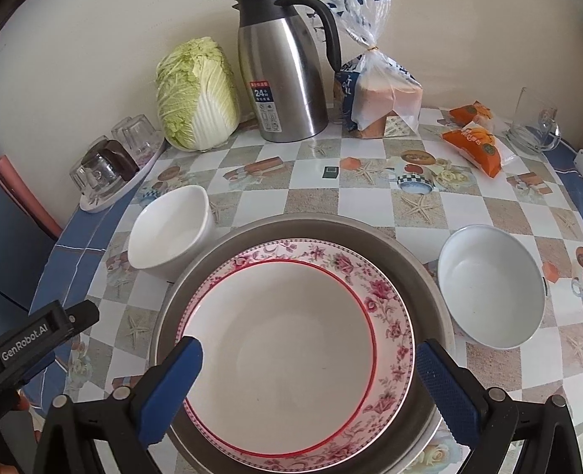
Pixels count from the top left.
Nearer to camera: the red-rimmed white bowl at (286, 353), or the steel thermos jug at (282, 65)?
The red-rimmed white bowl is closer to the camera.
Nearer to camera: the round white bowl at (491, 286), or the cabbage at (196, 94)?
The round white bowl is closer to the camera.
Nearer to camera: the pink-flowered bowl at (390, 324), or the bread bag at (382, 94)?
The pink-flowered bowl is closer to the camera.
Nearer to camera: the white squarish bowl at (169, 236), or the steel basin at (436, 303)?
The steel basin is closer to the camera.
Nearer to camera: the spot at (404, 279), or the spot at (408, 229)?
The spot at (404, 279) is closer to the camera.
